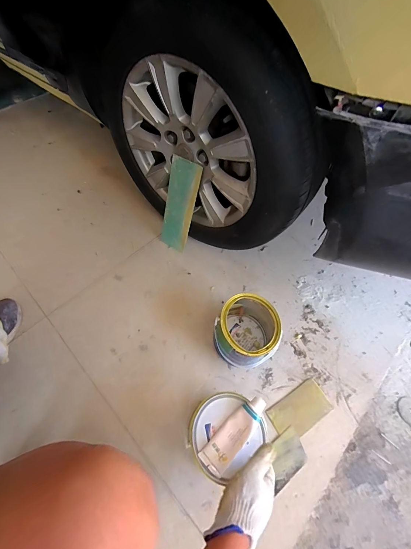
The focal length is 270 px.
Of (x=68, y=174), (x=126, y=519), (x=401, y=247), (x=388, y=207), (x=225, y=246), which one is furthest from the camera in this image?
(x=68, y=174)

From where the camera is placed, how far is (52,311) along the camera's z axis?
79.2 centimetres

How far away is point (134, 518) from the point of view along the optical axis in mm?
261

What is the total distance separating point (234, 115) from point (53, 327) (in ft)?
2.432

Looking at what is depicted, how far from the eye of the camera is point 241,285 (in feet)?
2.953

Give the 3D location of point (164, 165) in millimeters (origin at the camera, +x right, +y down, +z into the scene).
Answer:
(-132, -349, 798)

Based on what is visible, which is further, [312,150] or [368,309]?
[368,309]

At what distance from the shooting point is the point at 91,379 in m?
0.757

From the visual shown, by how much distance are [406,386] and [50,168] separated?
1499 mm

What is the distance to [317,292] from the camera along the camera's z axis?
91.2 cm

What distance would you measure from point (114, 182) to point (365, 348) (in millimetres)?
1088

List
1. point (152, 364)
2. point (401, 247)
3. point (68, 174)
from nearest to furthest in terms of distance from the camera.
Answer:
point (401, 247) → point (152, 364) → point (68, 174)

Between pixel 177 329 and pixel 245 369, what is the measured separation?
0.728ft

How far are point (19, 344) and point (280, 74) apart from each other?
2.968 ft

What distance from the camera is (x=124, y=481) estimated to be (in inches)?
10.43

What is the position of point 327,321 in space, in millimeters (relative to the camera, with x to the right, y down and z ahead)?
(375, 135, 866)

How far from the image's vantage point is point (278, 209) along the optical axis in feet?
2.029

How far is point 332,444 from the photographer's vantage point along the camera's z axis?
2.340ft

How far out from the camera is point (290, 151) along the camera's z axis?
0.516 metres

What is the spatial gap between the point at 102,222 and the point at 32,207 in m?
0.293

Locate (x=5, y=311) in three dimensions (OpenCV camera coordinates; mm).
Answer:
(-560, 97, 729)

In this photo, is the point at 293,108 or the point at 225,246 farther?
the point at 225,246

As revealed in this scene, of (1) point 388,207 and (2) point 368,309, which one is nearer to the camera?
(1) point 388,207
